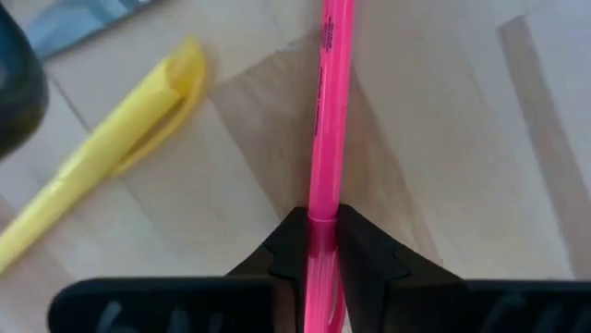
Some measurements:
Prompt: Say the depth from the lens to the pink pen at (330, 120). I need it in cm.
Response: About 8.6 centimetres.

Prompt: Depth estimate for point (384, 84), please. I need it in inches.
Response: About 3.4 inches.

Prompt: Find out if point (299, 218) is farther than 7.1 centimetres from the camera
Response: Yes.

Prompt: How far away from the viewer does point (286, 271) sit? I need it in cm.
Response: About 6.2 centimetres.

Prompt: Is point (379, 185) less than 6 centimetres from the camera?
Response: No.

